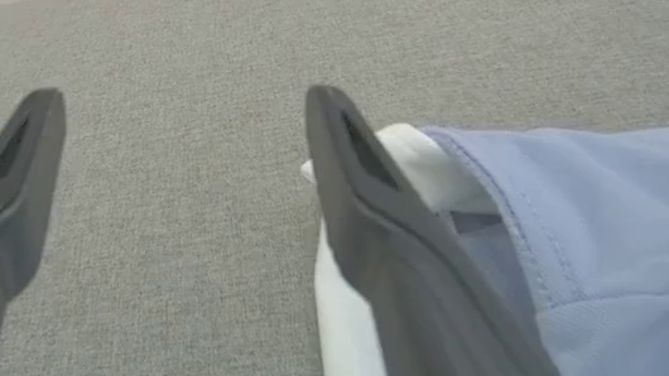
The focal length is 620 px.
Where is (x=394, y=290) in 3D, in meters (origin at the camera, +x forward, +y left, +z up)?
(0.081, -0.006, -0.012)

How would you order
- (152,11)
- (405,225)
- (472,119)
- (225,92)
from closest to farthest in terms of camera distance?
(405,225) → (472,119) → (225,92) → (152,11)

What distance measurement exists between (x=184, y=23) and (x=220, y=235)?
16.9 centimetres

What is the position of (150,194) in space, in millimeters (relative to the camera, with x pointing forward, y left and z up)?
(263, 78, -4)

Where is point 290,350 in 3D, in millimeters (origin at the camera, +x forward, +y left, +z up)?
(218, 15, -52)

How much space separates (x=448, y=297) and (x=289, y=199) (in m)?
0.181

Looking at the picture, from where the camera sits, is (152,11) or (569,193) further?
(152,11)

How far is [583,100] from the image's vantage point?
274 millimetres

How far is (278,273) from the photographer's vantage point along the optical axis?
235mm

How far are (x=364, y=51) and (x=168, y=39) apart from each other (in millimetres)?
116

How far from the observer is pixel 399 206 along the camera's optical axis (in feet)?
0.283

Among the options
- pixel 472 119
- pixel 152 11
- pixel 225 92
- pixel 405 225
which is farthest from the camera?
pixel 152 11

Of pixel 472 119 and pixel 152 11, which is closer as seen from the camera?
pixel 472 119

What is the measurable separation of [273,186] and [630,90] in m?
0.145

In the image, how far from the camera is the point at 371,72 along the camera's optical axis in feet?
0.985

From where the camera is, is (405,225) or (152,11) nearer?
(405,225)

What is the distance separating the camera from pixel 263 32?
336mm

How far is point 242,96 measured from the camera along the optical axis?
0.982 ft

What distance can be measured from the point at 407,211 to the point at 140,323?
167 mm

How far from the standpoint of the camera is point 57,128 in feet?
0.310

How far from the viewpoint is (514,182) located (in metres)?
0.191

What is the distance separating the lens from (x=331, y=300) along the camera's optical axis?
0.213 meters

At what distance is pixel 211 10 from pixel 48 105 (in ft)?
0.945
